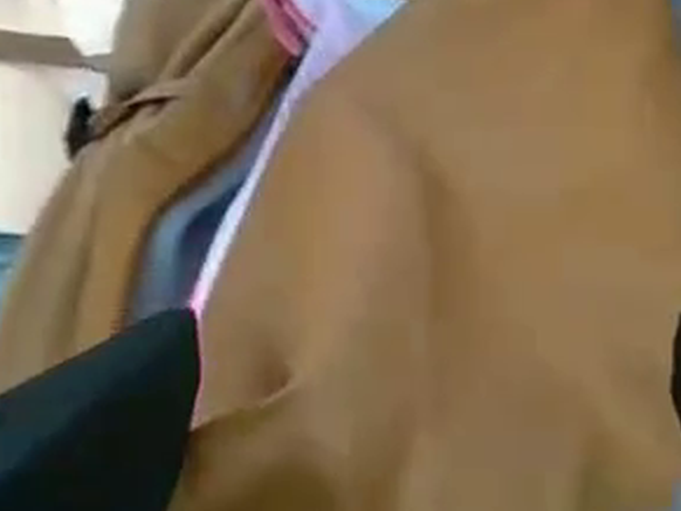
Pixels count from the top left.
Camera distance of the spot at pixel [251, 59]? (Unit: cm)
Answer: about 28.7 centimeters
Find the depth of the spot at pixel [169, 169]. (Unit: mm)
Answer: about 260 millimeters
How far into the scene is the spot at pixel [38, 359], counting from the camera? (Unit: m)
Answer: about 0.219 meters
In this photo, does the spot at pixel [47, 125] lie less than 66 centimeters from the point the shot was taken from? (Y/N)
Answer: Y
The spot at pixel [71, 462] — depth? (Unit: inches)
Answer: about 2.8 inches
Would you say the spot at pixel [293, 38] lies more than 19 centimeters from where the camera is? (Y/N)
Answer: Y
